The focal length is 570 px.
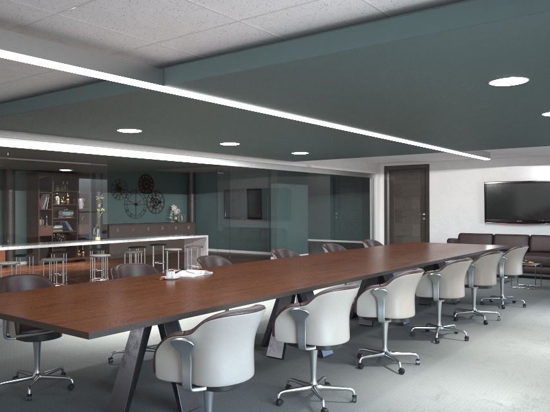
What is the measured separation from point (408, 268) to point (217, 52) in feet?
8.80

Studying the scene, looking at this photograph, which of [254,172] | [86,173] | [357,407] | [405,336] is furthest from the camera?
[254,172]

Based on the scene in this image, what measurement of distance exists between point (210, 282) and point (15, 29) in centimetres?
203

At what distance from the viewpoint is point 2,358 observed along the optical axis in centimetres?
460

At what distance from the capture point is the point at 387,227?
1273 cm

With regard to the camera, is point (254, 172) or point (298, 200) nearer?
point (254, 172)

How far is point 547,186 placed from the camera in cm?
1070

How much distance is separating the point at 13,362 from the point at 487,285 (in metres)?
4.62

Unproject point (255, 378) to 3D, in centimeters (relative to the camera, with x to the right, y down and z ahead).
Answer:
(-14, 125, 409)

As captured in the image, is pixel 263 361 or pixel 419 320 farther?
pixel 419 320

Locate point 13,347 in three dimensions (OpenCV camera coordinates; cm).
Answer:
(-231, 125, 494)

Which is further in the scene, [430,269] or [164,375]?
[430,269]

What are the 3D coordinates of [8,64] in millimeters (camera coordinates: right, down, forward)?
(-1775, -942, 3727)

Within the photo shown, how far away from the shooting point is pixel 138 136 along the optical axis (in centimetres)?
630

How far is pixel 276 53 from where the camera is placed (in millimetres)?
3145

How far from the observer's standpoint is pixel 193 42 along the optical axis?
3.27 metres

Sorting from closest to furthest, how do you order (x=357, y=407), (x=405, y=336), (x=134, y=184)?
(x=357, y=407) → (x=405, y=336) → (x=134, y=184)

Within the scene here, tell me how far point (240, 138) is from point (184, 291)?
3262 millimetres

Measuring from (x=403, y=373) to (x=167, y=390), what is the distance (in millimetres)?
1725

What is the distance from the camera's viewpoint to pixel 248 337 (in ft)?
8.93

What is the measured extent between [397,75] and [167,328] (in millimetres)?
2085

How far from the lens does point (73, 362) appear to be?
448 centimetres

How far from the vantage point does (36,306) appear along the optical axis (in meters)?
3.02
